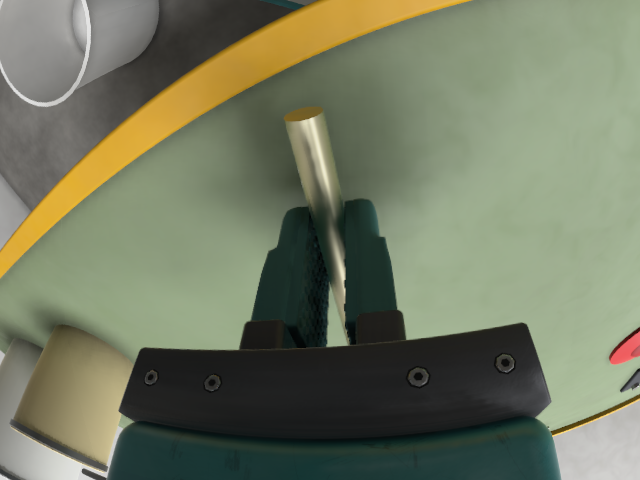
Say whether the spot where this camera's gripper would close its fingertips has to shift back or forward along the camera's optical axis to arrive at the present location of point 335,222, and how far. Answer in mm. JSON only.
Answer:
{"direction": "back", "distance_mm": 19}

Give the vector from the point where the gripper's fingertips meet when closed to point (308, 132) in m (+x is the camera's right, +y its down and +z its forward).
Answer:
(-0.010, -0.031, -0.041)

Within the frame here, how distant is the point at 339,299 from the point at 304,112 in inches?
3.17

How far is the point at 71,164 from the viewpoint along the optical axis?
1.107m

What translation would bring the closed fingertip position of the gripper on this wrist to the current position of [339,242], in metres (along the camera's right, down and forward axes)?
(0.000, 0.001, -0.013)

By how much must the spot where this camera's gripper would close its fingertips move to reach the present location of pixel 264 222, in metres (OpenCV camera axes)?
(-0.034, -0.009, 0.030)

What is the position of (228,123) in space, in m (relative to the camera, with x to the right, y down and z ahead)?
(-0.038, -0.048, 0.127)

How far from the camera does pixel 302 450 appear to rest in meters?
0.051

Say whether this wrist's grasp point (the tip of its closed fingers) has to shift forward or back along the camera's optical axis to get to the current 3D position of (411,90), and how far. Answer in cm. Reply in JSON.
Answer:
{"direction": "back", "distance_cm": 1.7}

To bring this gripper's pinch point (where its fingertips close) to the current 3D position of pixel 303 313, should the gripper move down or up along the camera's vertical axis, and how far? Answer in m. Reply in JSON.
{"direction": "down", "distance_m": 0.020}

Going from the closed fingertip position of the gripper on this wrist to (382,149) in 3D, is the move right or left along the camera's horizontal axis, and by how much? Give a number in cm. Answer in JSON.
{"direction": "right", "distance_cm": 1.9}

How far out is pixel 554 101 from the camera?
10.7cm

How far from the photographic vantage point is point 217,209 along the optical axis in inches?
6.19

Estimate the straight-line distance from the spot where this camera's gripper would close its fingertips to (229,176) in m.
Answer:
0.057

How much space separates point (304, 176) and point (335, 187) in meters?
0.011

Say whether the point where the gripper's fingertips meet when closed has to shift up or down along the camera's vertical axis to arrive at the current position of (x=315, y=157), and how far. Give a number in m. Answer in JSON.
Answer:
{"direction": "up", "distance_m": 0.025}

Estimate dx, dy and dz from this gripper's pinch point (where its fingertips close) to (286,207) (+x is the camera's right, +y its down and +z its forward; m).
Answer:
(-0.022, -0.016, 0.023)

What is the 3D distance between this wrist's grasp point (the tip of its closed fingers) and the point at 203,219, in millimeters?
74

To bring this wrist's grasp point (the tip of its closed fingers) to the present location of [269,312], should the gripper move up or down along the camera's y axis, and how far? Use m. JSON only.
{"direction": "down", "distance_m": 0.019}
